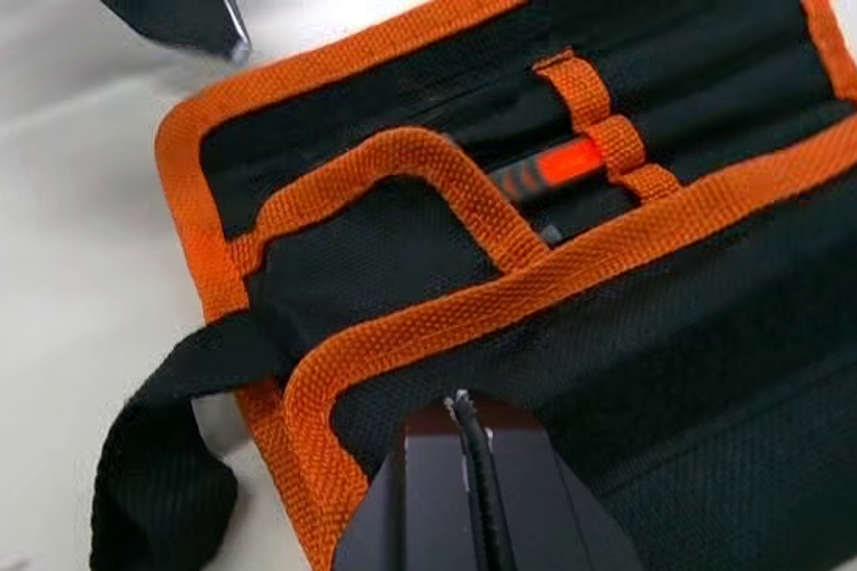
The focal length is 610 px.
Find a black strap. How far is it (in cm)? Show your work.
Location: (164, 493)
Endpoints: (110, 429), (234, 478)
Span in the image = sqrt((234 - 110)**2 + (478 - 429)**2) = 133 px
Actual span ~ 2.3 cm
Depth = focal length * actual span / span in the image = 610 * 2.3 / 133 = 10.5 cm
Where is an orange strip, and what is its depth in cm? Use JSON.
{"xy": [390, 343], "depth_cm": 11.0}
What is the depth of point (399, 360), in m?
0.11
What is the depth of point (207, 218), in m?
0.14
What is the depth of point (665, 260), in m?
0.12
